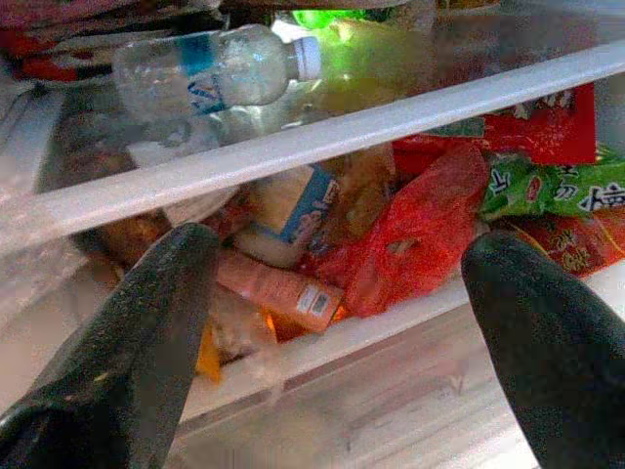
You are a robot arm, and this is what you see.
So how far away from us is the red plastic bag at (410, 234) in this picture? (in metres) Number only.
0.360

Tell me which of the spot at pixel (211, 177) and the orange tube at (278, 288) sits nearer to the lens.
spot at pixel (211, 177)

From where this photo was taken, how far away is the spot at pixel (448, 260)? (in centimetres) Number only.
36.1

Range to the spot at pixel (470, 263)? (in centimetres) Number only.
9.7

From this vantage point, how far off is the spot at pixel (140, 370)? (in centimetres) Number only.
6.0

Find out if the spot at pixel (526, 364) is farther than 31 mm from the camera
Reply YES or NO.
YES

